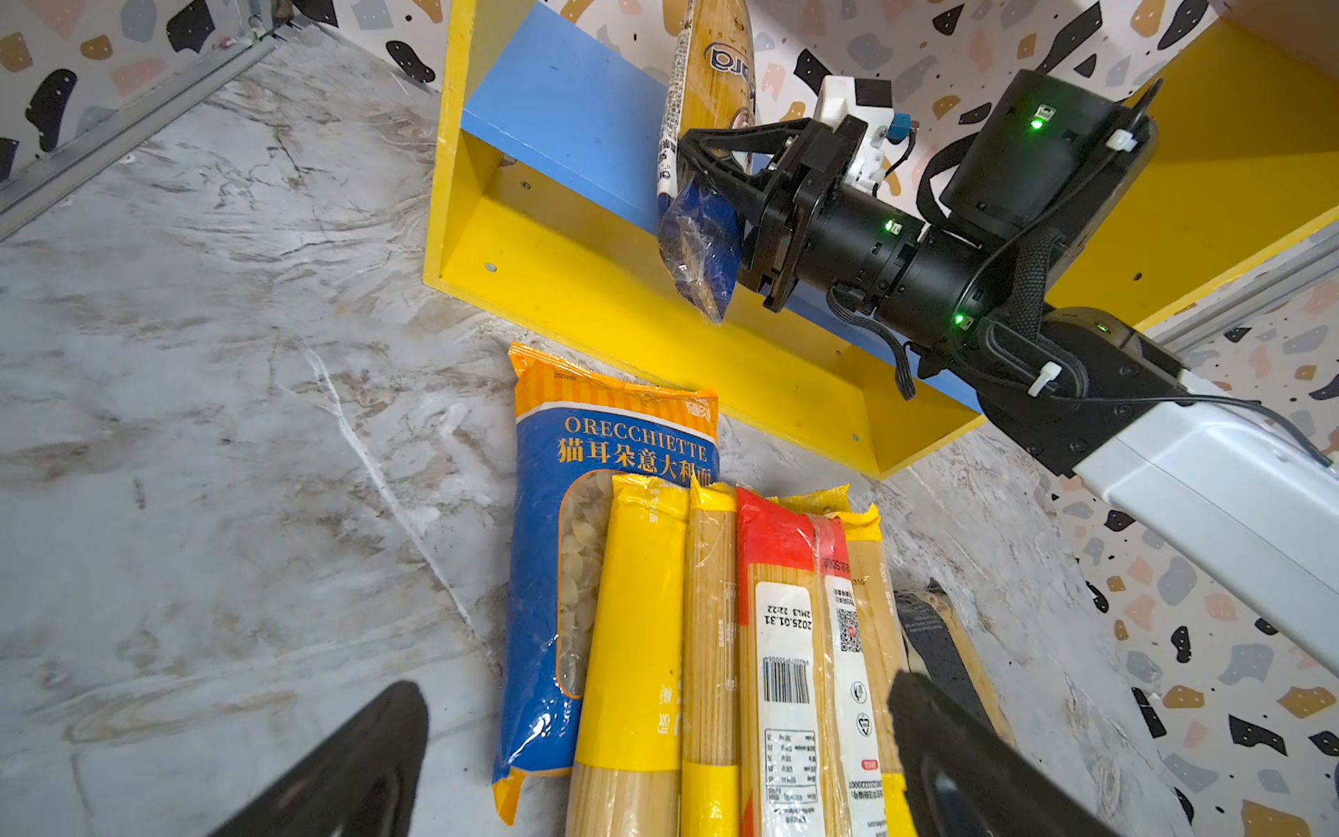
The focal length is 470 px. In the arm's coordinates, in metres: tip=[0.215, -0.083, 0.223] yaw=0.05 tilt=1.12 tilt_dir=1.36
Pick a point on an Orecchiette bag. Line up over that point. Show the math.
Orecchiette bag: at (580, 542)
Where the gripper would land: (468, 755)
Gap right in the picture ≈ 0.038 m
Gap up in the picture ≈ 0.105 m
Picture right, in the arm's axes = (cos(yaw), sin(yaw)) = (cos(0.05), sin(0.05)) = (0.999, 0.050)
Picture up, in the arm's axes = (-sin(yaw), cos(yaw)) = (-0.050, 0.999)
Move = gap right · picture right + gap up · picture up = 0.038 · (0.999, 0.050) + 0.105 · (-0.050, 0.999) = (0.033, 0.107) m
Goal = tip + move = (0.215, -0.083) + (0.033, 0.107) = (0.248, 0.024) m
Length of the move = √(0.033² + 0.107²) = 0.112 m
Lined up to begin with (within 0.02 m)? 0.112 ≥ 0.02, so no
